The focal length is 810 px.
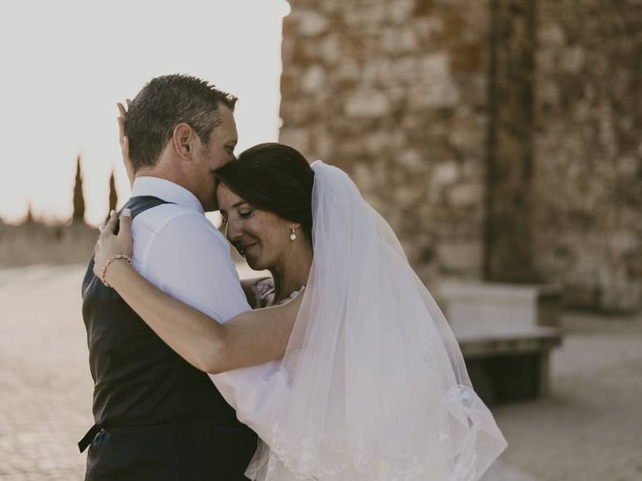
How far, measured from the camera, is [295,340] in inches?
72.6

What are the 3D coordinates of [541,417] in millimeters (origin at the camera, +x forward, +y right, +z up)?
(5827, 1584, -1277)

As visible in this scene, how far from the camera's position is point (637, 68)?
11.4m

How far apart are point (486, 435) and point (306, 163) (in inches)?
33.1

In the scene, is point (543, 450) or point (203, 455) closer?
point (203, 455)

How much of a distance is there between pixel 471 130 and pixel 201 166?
6.43m

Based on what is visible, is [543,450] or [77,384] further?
[77,384]

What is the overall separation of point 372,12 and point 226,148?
21.9ft

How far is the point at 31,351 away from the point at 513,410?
5782 millimetres

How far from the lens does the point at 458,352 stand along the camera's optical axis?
7.33 feet

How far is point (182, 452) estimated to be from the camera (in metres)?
1.72

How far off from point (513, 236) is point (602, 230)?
3359 millimetres

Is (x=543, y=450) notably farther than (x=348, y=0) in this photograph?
No

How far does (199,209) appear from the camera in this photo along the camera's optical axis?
190cm

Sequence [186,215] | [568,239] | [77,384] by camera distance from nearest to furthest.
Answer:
1. [186,215]
2. [77,384]
3. [568,239]

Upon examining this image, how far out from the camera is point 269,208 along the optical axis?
6.50 feet

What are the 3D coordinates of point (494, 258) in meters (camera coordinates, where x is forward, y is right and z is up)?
(8.32, 1.78, -0.18)

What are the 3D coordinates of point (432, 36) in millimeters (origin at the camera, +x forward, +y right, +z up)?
(8059, 1111, 2035)

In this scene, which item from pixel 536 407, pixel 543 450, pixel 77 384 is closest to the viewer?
pixel 543 450

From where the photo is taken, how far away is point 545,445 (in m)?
5.10

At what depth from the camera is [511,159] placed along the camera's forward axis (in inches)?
341

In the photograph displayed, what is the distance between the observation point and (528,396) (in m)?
6.47

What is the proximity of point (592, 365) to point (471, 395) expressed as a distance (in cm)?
639
